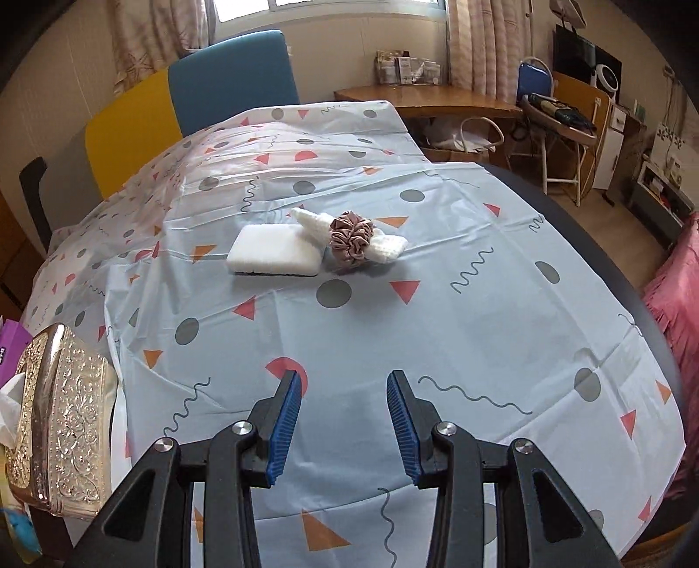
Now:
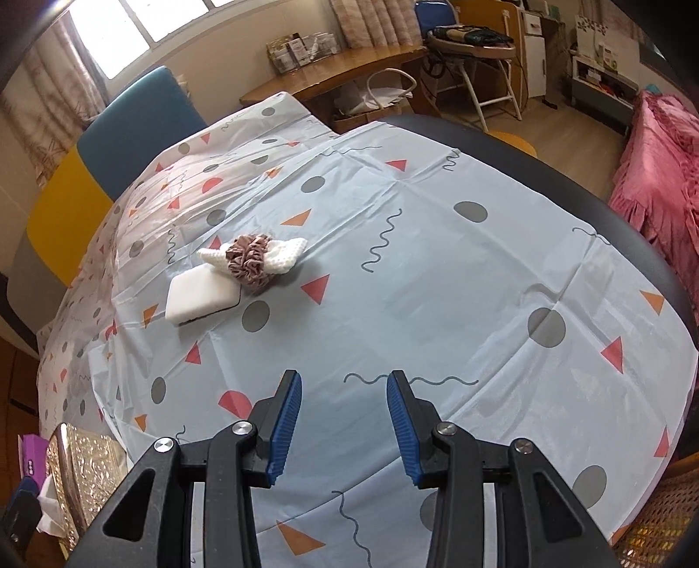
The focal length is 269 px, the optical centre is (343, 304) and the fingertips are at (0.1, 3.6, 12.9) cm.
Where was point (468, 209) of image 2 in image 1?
[545, 269]
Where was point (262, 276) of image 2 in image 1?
[359, 257]
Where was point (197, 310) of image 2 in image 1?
[270, 265]
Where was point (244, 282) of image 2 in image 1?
[339, 256]
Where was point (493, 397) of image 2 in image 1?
[542, 429]
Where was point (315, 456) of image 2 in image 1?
[371, 448]
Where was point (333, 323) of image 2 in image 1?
[416, 325]
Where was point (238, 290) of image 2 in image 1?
[320, 262]
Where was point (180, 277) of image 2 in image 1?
[256, 227]
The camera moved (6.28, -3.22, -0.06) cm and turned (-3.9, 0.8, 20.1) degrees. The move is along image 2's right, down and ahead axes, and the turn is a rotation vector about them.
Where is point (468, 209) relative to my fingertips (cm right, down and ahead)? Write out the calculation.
In image 1: (545, 269)
Lens distortion: too large to triangulate
Estimated depth ≈ 21.4 cm
Right of the camera ≈ 11.3 cm
Down from the camera ≈ -8.6 cm
Offset = (right, down, depth) - fingertips = (11.3, -8.6, 21.4) - (0.1, 3.6, 12.9) = (11.2, -12.2, 8.5) cm
Between the fingers? no
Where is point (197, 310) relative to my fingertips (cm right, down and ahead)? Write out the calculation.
In image 1: (270, 265)
Lens distortion: too large to triangulate
Estimated depth ≈ 24.7 cm
Right of the camera ≈ -15.0 cm
Down from the camera ≈ 0.6 cm
Offset = (right, down, depth) - fingertips = (-15.0, 0.6, 24.7) - (0.1, 3.6, 12.9) = (-15.1, -3.0, 11.8) cm
Between the fingers? no
